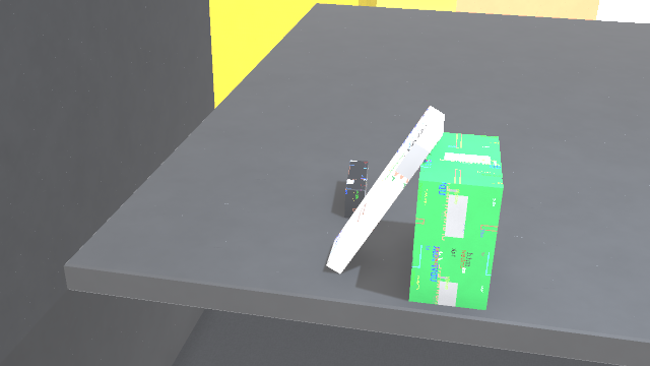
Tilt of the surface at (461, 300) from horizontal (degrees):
90
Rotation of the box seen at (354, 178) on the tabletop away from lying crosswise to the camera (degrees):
84
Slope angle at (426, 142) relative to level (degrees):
90
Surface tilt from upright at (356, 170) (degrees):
90
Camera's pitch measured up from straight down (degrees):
64
